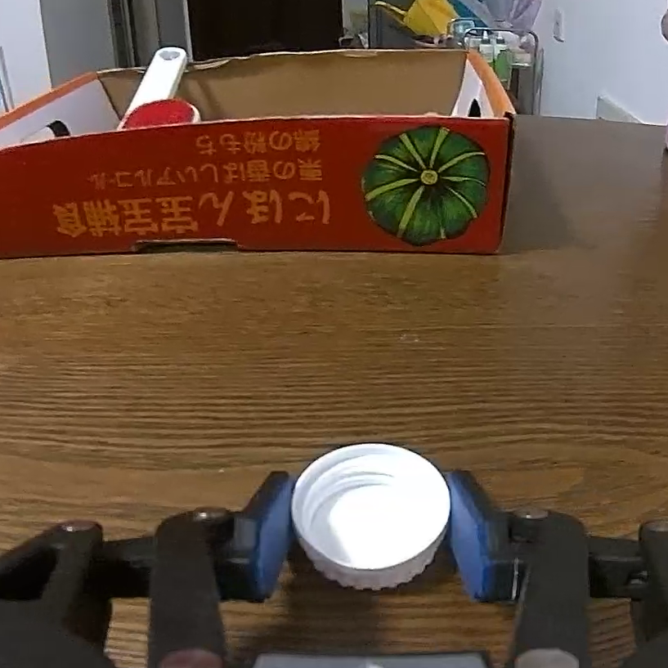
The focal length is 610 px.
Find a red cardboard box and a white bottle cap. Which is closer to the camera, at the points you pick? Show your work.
Red cardboard box: pixel (353, 150), depth ~ 26.6 cm
White bottle cap: pixel (371, 508), depth ~ 14.0 cm
Compare the depths: 14.0 < 26.6
Closer: white bottle cap
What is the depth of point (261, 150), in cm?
26.9
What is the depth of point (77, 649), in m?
0.05
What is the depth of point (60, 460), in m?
0.19
